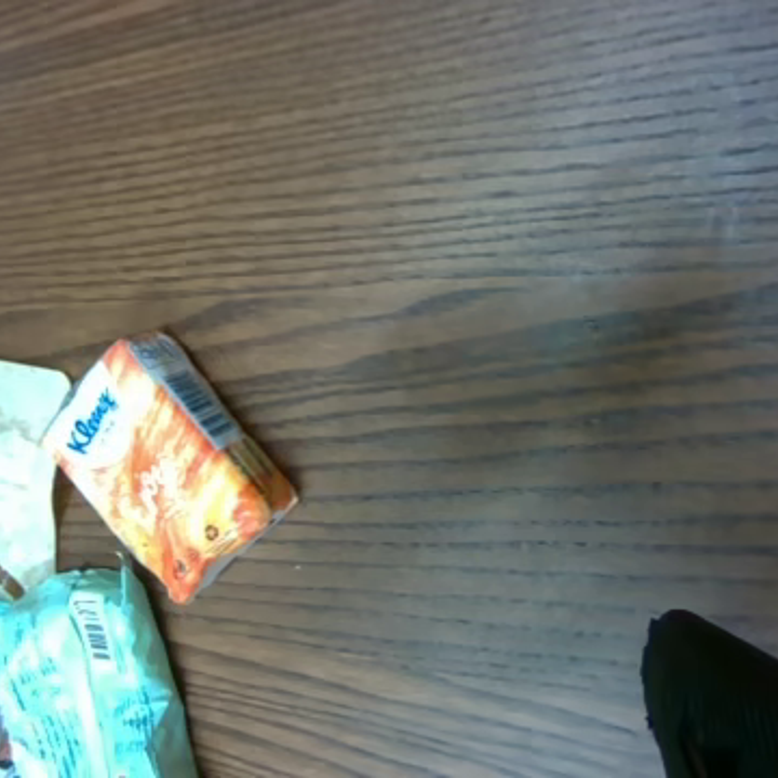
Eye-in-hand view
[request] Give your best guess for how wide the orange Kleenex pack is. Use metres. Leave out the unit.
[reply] 0.074
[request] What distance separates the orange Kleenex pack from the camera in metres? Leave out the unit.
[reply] 0.214
